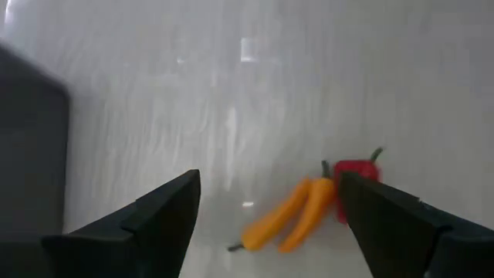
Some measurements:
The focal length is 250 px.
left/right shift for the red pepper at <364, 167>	5.2cm to the right
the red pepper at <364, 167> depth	13.3cm
